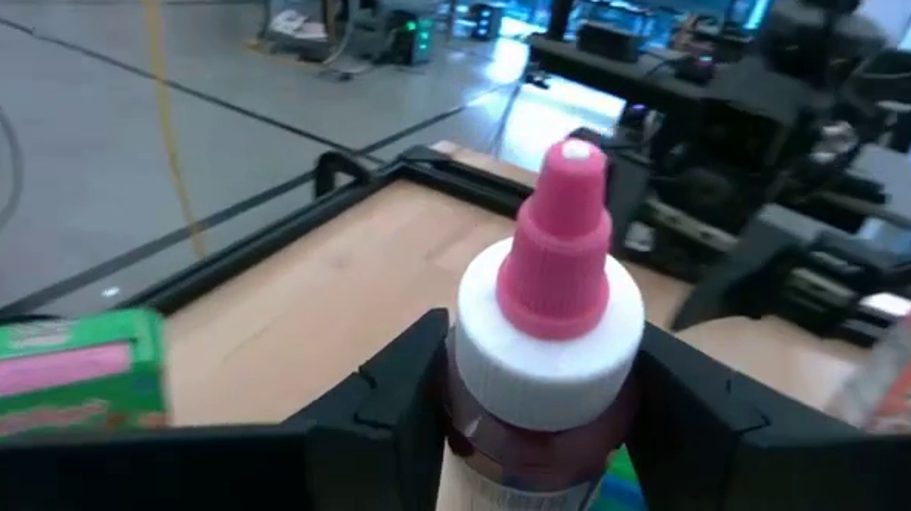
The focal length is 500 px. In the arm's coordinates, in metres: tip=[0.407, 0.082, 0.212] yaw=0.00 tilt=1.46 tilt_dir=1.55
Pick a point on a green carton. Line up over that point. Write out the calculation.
Green carton: pixel (73, 371)
Spot straight below the gripper: below the image
Error right in the image ~ -0.142 m
Error up in the image ~ 0.049 m
Image right, in the arm's axes = (cos(yaw), sin(yaw)) = (cos(0.00), sin(0.00)) = (1.000, 0.000)
Image up, in the arm's axes = (-sin(yaw), cos(yaw)) = (0.000, 1.000)
Move = error right * image right + error up * image up = -0.142 * (1.000, 0.000) + 0.049 * (0.000, 1.000) = (-0.142, 0.049) m
Goal = tip + move = (0.407, 0.082) + (-0.142, 0.049) = (0.265, 0.131) m
Length of the move = sqrt((-0.142)**2 + 0.049**2) = 0.150 m
Already lined up (within 0.02 m)? 0.150 >= 0.02, so no
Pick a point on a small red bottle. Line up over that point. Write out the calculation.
Small red bottle: pixel (544, 341)
Spot straight below the gripper: below the image
Error right in the image ~ -0.005 m
Error up in the image ~ -0.031 m, ignoring height (the point only appears above the landing spot because of the viewpoint)
Image right, in the arm's axes = (cos(yaw), sin(yaw)) = (cos(0.00), sin(0.00)) = (1.000, 0.000)
Image up, in the arm's axes = (-sin(yaw), cos(yaw)) = (0.000, 1.000)
Move = error right * image right + error up * image up = -0.005 * (1.000, 0.000) + (-0.031) * (0.000, 1.000) = (-0.005, -0.031) m
Goal = tip + move = (0.407, 0.082) + (-0.005, -0.031) = (0.402, 0.051) m
Length of the move = sqrt((-0.005)**2 + (-0.031)**2) = 0.031 m
Already lined up (within 0.02 m)? 0.031 >= 0.02, so no
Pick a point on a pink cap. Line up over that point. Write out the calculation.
Pink cap: pixel (550, 274)
Spot straight below the gripper: below the image
Error right in the image ~ -0.007 m
Error up in the image ~ -0.030 m, ignoring height (the point only appears above the landing spot because of the viewpoint)
Image right, in the arm's axes = (cos(yaw), sin(yaw)) = (cos(0.00), sin(0.00)) = (1.000, 0.000)
Image up, in the arm's axes = (-sin(yaw), cos(yaw)) = (0.000, 1.000)
Move = error right * image right + error up * image up = -0.007 * (1.000, 0.000) + (-0.030) * (0.000, 1.000) = (-0.007, -0.030) m
Goal = tip + move = (0.407, 0.082) + (-0.007, -0.030) = (0.400, 0.052) m
Length of the move = sqrt((-0.007)**2 + (-0.030)**2) = 0.031 m
Already lined up (within 0.02 m)? 0.031 >= 0.02, so no
